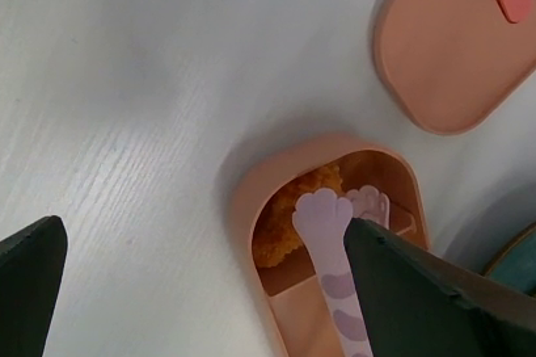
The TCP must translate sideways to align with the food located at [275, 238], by 34 mm right.
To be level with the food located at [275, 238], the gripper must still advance 69 mm.
